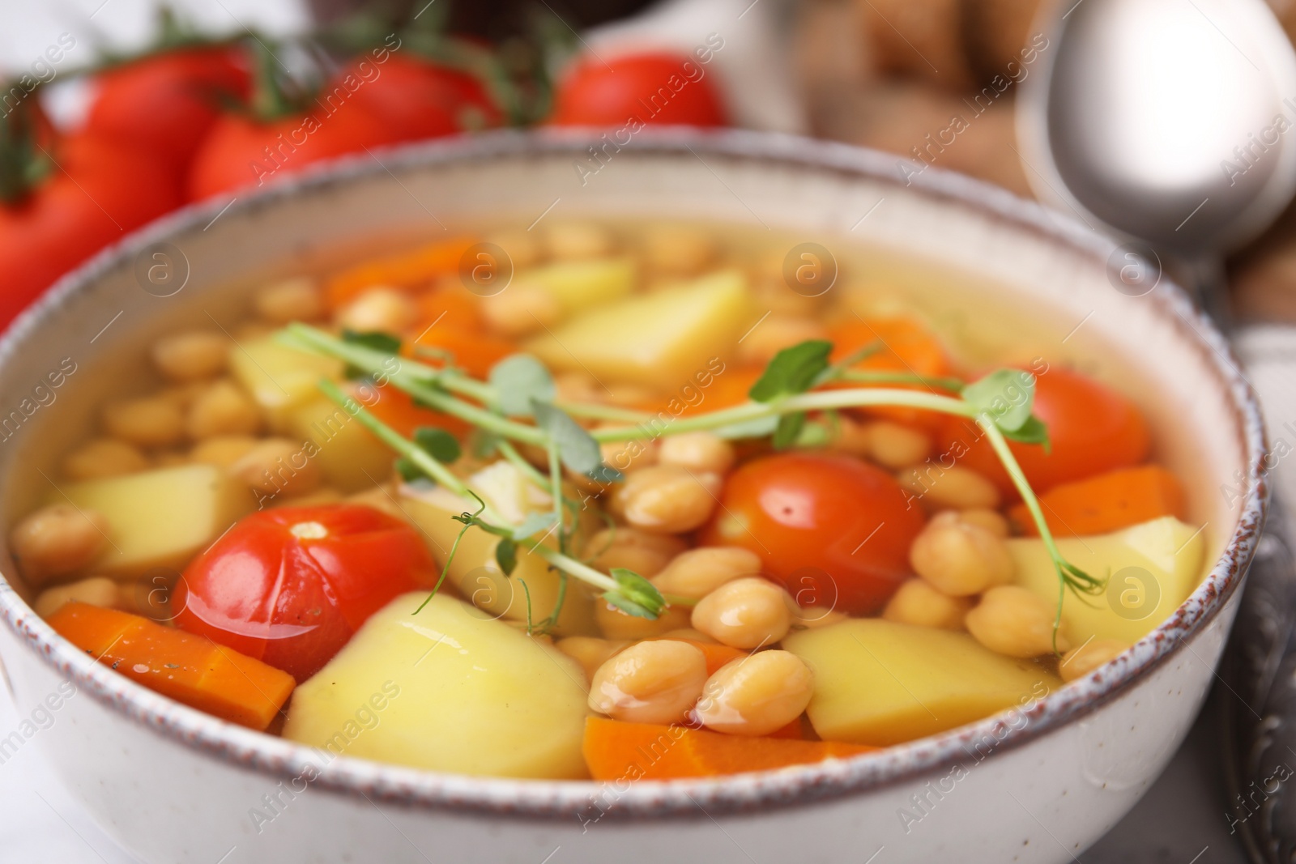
Measured in 3D, the distance from the chickpea soup at (608,511) to the carrot chunk at (692,751) is 4.1 cm.
The longest measurement of the carrot chunk at (692,751) is around 2.8 cm.
The estimated length of the green herb leaf at (792,371) is 1.1 cm.
The span of the chickpea soup along its longest direction is 13.3 cm.
Based on the photo, the length of the cherry tomato at (300,582) is estimated at 2.7 cm.
The estimated length of the chickpea at (756,693) is 1.2 cm.
